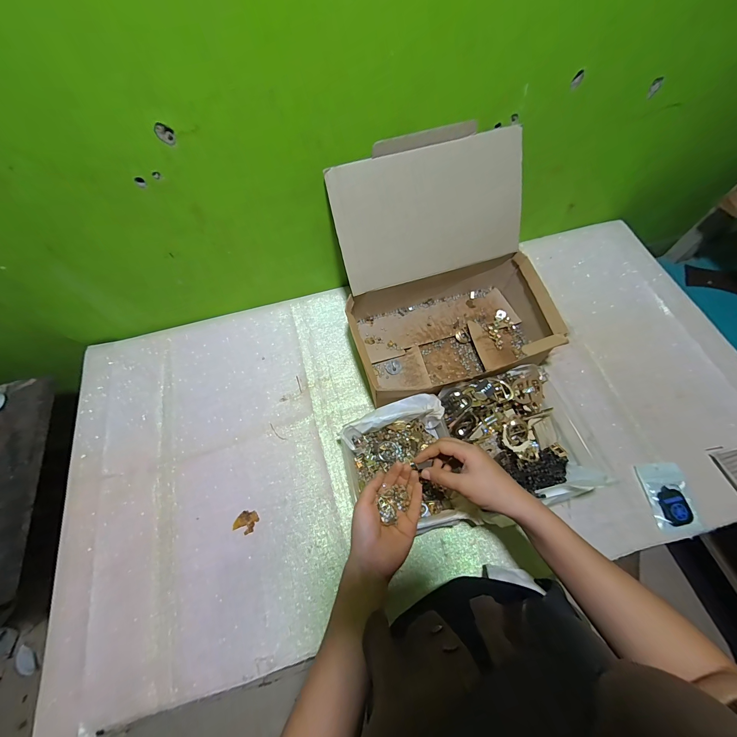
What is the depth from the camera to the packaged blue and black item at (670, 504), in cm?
49.2
